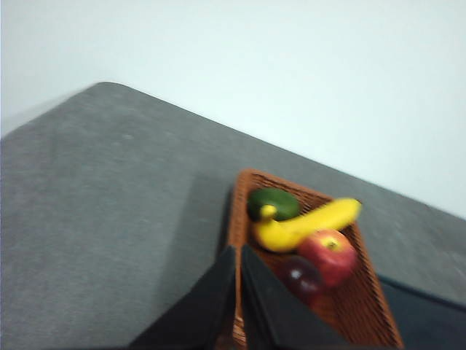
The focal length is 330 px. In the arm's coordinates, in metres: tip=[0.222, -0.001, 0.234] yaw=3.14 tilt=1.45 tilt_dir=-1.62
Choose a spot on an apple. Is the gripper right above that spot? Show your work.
Apple: pixel (329, 254)
Going straight down, the gripper lands: below the picture
Gap right in the picture: about 0.167 m
Gap up in the picture: about 0.214 m
Picture right, in the arm's axes = (cos(yaw), sin(yaw)) = (cos(3.14), sin(3.14)) = (-1.000, 0.002)
Picture up, in the arm's axes = (-sin(yaw), cos(yaw)) = (-0.002, -1.000)
Move = gap right * picture right + gap up * picture up = 0.167 * (-1.000, 0.002) + 0.214 * (-0.002, -1.000) = (-0.167, -0.214) m
Target = tip + move = (0.222, -0.001) + (-0.167, -0.214) = (0.055, -0.215) m
Distance to move = sqrt((-0.167)^2 + (-0.214)^2) = 0.271 m
Lined up (within 0.02 m)? 0.271 >= 0.02, so no
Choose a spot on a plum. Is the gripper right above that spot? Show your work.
Plum: pixel (297, 278)
Going straight down, the gripper lands: below the picture
Gap right in the picture: about 0.120 m
Gap up in the picture: about 0.165 m
Picture right, in the arm's axes = (cos(yaw), sin(yaw)) = (cos(3.14), sin(3.14)) = (-1.000, 0.002)
Picture up, in the arm's axes = (-sin(yaw), cos(yaw)) = (-0.002, -1.000)
Move = gap right * picture right + gap up * picture up = 0.120 * (-1.000, 0.002) + 0.165 * (-0.002, -1.000) = (-0.120, -0.165) m
Target = tip + move = (0.222, -0.001) + (-0.120, -0.165) = (0.102, -0.166) m
Distance to move = sqrt((-0.120)^2 + (-0.165)^2) = 0.204 m
Lined up (within 0.02 m)? 0.204 >= 0.02, so no
